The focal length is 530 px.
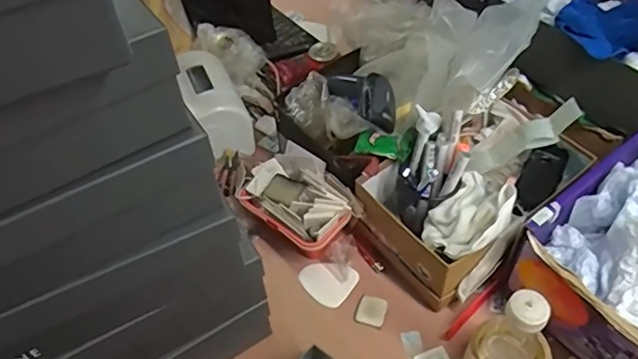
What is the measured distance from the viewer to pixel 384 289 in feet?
2.47

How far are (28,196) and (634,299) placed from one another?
2.010 ft

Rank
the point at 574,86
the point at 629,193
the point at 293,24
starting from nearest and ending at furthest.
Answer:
1. the point at 629,193
2. the point at 574,86
3. the point at 293,24

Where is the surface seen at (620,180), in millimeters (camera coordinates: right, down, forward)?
(375, 1, 662)

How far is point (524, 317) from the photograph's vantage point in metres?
0.53

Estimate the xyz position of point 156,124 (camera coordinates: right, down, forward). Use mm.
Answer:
(-128, -43, 420)

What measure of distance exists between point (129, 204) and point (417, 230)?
0.46 m

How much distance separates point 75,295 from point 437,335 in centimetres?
45.4

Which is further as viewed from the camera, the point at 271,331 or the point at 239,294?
the point at 271,331

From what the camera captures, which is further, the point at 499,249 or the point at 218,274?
the point at 499,249

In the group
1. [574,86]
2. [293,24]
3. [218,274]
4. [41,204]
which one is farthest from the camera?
[293,24]

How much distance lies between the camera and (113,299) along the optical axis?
490 millimetres

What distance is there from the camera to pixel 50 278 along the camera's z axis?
1.454 ft

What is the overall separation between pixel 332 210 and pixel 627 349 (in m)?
0.39

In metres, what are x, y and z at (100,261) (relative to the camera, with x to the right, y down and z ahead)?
(-0.191, 0.071, 0.464)

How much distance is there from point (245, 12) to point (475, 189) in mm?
656

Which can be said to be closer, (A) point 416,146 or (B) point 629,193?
(B) point 629,193

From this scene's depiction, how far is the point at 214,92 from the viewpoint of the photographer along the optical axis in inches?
34.41

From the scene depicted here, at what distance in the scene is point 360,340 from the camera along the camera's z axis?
71.1cm

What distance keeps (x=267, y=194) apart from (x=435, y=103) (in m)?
0.28

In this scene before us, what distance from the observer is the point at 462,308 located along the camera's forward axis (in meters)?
0.72

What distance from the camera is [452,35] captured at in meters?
0.71

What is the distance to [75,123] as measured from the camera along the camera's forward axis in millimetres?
373
